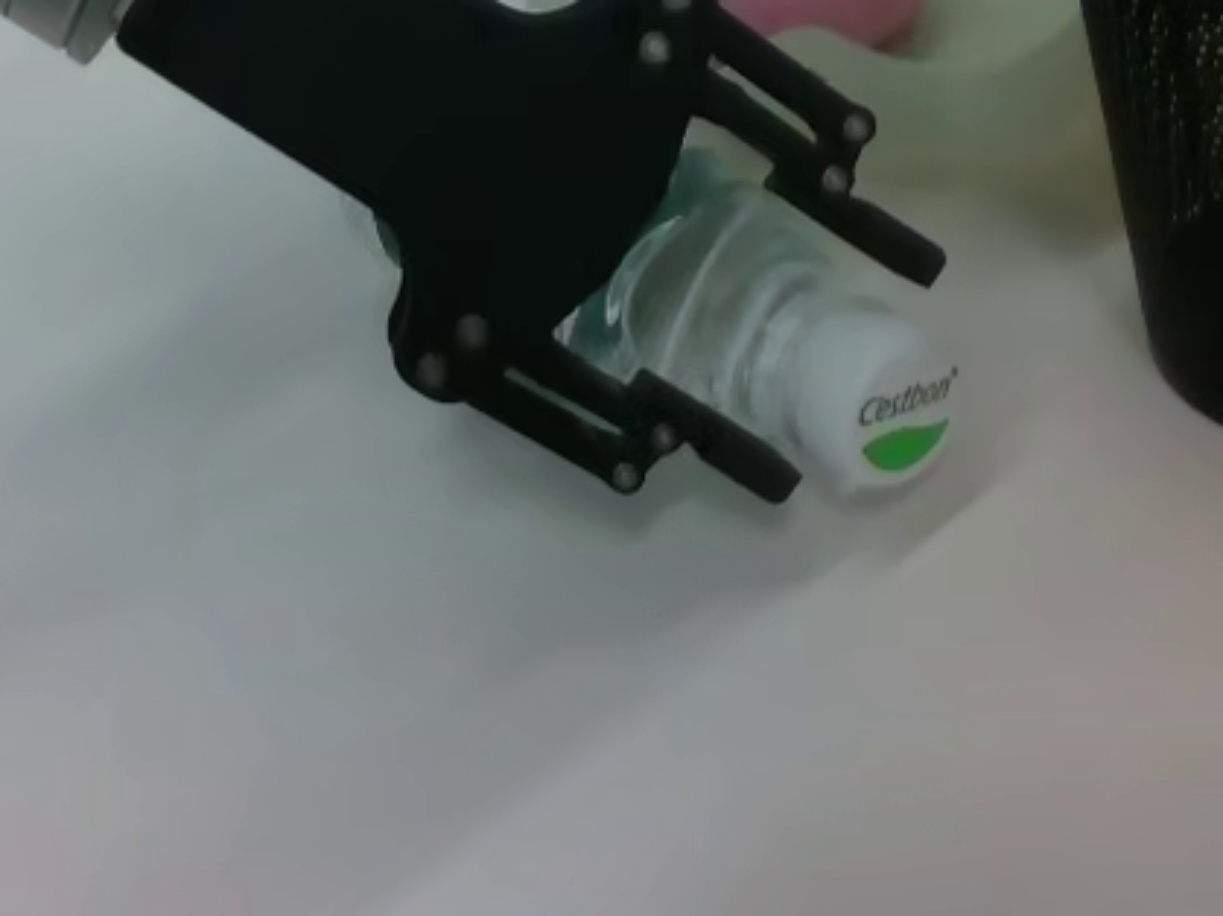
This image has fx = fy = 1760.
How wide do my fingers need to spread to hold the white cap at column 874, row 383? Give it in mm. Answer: The white cap at column 874, row 383 is roughly 33 millimeters across.
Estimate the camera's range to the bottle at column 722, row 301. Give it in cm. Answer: The bottle at column 722, row 301 is at a depth of 34.0 centimeters.
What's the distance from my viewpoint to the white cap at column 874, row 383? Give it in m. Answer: The white cap at column 874, row 383 lies at roughly 0.317 meters from the camera.
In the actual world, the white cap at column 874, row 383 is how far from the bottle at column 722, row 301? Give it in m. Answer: Between the white cap at column 874, row 383 and the bottle at column 722, row 301, the distance is 0.036 meters.
